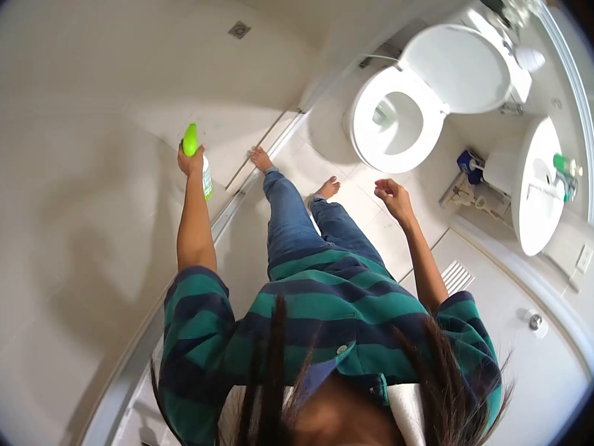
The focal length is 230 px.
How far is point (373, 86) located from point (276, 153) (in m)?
0.621

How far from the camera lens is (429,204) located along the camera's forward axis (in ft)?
4.058

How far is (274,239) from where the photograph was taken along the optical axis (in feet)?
1.962

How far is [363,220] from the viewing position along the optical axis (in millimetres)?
1251

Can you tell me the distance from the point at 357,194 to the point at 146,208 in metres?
1.009

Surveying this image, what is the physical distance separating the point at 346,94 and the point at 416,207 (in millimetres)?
774

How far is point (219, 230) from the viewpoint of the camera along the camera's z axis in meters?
0.782

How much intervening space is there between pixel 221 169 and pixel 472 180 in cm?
152.0

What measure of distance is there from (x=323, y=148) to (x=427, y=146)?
548 millimetres

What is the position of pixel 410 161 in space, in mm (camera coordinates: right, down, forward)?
(445, -233, 783)

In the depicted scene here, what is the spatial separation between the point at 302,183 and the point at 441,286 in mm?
940

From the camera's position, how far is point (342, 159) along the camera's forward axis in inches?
45.74

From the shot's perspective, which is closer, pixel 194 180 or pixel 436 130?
pixel 194 180

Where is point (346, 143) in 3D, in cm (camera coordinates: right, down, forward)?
(26.5, -41.4, 114.0)

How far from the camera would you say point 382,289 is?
273mm

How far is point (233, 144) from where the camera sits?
110.4cm

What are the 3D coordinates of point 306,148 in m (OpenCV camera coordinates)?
(0.054, -0.385, 1.148)

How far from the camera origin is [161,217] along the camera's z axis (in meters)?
0.629

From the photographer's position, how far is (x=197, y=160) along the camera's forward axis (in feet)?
1.608
